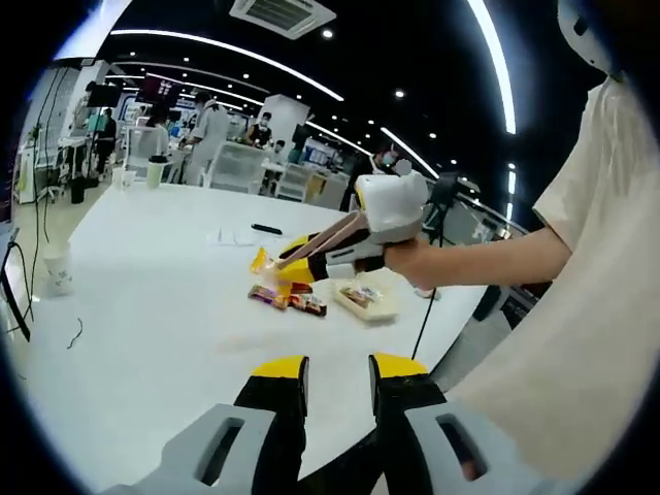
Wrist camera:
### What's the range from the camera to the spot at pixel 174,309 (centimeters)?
The spot at pixel 174,309 sits about 28.4 cm away.

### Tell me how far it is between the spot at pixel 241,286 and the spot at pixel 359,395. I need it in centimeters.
That's roughly 30.6 cm.

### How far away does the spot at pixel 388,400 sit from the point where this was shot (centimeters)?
6.5 cm or so.

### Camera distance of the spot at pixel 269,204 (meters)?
Its depth is about 0.965 m.

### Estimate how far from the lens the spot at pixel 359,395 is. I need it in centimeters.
29.2 cm.

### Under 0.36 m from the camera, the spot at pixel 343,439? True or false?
true

